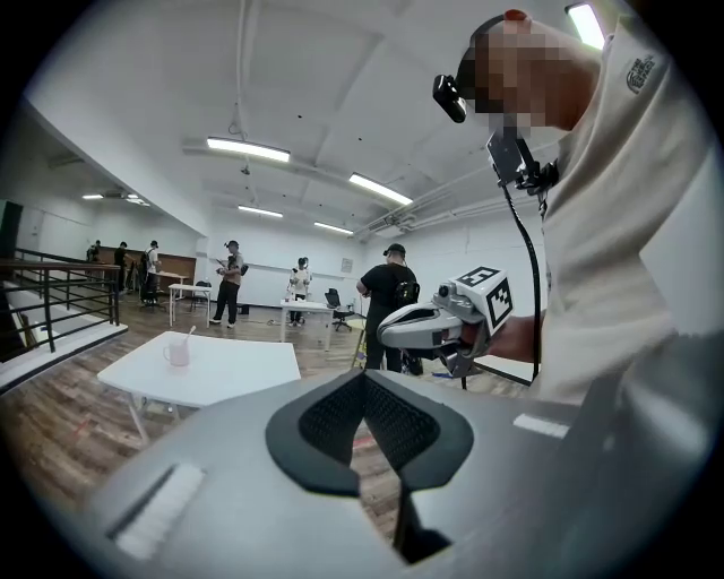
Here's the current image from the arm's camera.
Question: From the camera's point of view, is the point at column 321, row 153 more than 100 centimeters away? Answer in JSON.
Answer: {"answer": true}

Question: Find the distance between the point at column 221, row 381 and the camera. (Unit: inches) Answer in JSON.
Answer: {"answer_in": 19.2}

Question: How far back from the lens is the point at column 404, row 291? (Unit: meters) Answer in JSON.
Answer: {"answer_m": 1.564}

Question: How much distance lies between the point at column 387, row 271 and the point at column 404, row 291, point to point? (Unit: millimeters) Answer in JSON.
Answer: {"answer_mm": 248}

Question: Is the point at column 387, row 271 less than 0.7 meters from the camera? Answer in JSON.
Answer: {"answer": false}

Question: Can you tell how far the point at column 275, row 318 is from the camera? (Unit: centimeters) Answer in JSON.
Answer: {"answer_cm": 432.5}

